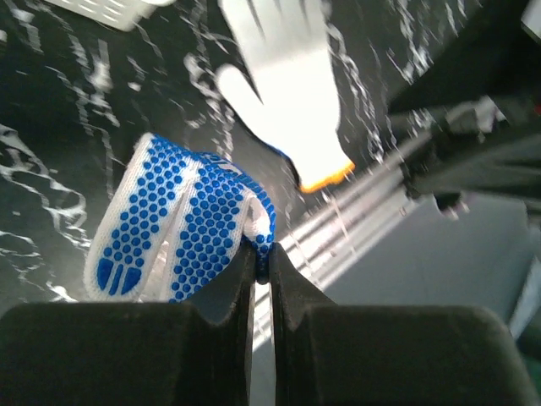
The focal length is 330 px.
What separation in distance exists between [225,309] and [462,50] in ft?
0.74

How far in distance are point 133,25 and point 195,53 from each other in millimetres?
55

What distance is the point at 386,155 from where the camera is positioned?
449 millimetres

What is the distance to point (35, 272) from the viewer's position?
0.25 metres

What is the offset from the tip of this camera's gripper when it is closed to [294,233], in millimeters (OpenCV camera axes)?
(36, 13, 232)

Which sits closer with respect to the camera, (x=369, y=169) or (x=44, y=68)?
(x=44, y=68)

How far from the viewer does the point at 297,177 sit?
373 millimetres

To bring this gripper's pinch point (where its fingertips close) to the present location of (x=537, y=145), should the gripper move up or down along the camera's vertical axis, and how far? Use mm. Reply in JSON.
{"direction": "up", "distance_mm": 49}

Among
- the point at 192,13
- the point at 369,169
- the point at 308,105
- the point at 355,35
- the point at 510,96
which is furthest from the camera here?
the point at 369,169

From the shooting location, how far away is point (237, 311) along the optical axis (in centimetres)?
7.3

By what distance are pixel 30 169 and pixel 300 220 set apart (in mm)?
261

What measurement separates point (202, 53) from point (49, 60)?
0.12 m

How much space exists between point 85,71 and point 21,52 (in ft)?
0.13

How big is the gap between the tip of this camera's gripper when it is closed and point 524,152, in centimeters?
14.5

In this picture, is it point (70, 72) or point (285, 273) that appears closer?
point (285, 273)

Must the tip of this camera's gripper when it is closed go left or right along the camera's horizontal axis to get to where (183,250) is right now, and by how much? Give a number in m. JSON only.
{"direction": "left", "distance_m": 0.031}

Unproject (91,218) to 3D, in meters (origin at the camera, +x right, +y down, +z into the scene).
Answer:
(-0.140, 0.010, 0.267)

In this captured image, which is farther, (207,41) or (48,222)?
(207,41)

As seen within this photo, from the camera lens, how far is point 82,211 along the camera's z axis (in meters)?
0.26

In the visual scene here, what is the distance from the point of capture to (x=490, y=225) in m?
0.63

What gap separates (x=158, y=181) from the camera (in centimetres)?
13.4

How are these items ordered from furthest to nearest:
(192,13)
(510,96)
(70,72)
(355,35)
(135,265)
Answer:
(355,35) > (192,13) > (70,72) > (510,96) > (135,265)

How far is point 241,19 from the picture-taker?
1.015 ft

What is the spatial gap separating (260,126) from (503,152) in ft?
0.69

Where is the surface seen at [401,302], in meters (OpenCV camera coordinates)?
(0.209, 0.147, 0.504)

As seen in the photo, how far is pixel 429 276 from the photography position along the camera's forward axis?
537mm

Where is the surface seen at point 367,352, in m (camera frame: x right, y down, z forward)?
(0.010, 0.014, 0.031)
